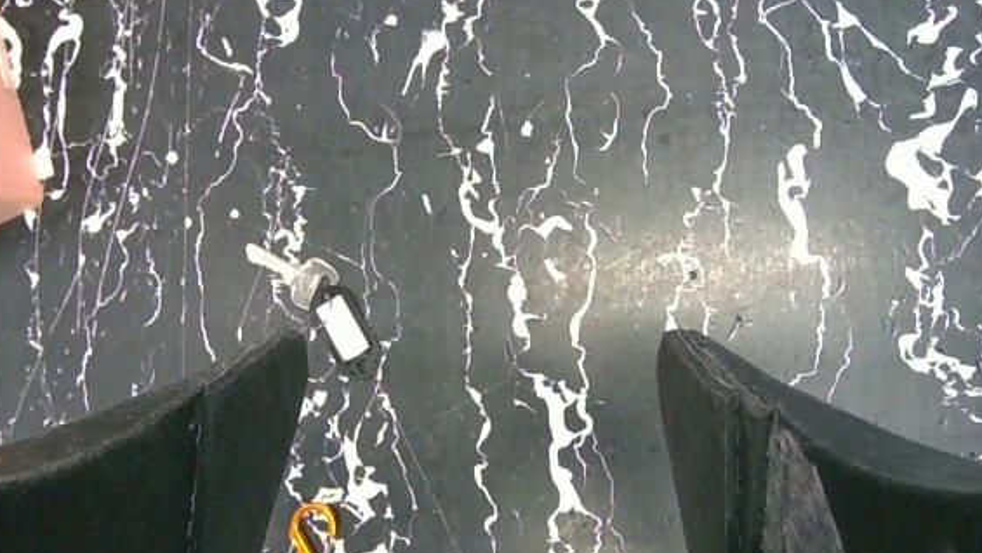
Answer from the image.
my fingertips and the key at (x=305, y=275): how far apart? I need it in centimetres. Reply in plain English. -> The key at (x=305, y=275) is located 21.1 centimeters from the end effector's fingertips.
Check whether the orange slotted organizer at (x=0, y=186) lies right of the TCP. Write 1 for yes and 0 for no. -> 0
Should you shift left or right to be lined up with the tiny orange S-shaped clip at (x=301, y=548)? Reply in plain English. -> Relative to my fingers, the tiny orange S-shaped clip at (x=301, y=548) is on my left.
How far forward is the orange slotted organizer at (x=0, y=186), measured from the fingertips along where the gripper points? I need it in centimetres. Reply in plain English. -> The approach depth from the fingertips to the orange slotted organizer at (x=0, y=186) is about 17.2 centimeters.
Along the direction of approach, how far does the tiny orange S-shaped clip at (x=301, y=548) lie ahead of the tips? I need it in centimetres. Reply in plain English. -> Measured along the approach axis, the fingertips are short of the tiny orange S-shaped clip at (x=301, y=548) by 2.1 centimeters.
